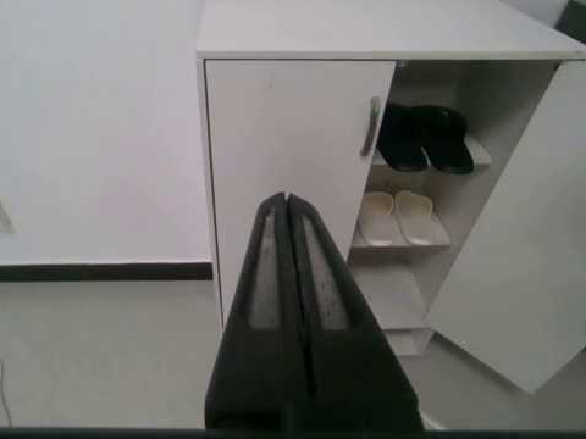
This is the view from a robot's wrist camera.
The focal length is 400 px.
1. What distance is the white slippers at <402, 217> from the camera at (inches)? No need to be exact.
38 inches
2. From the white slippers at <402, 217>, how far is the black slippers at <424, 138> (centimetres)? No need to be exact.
22 centimetres
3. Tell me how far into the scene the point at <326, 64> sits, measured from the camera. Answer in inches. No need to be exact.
21 inches
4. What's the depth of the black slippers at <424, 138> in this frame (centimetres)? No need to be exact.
80 centimetres
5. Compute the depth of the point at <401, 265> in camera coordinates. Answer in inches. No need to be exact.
46 inches
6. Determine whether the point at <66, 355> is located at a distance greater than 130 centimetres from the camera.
no
